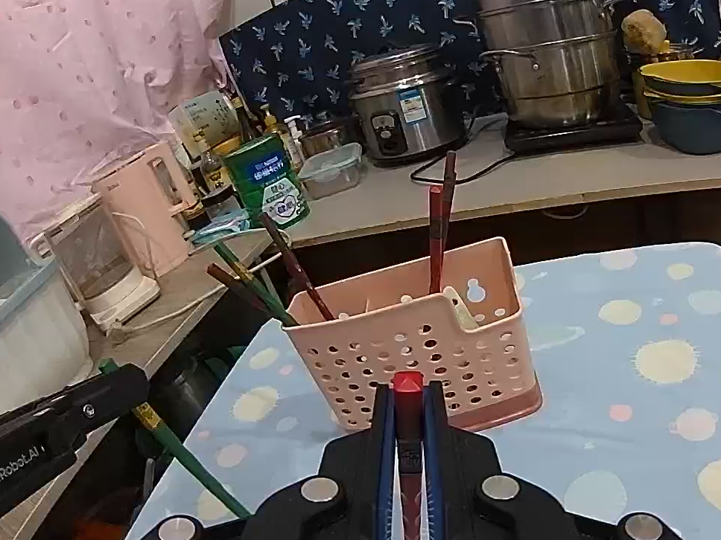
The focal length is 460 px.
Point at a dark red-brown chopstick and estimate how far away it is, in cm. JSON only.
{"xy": [297, 274], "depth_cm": 39.3}
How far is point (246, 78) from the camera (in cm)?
131.7
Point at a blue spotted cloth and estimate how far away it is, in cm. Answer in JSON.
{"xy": [293, 53], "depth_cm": 123.6}
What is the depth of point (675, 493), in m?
0.27
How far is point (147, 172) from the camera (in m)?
0.79
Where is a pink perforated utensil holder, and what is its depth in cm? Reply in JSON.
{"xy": [392, 325], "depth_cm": 34.1}
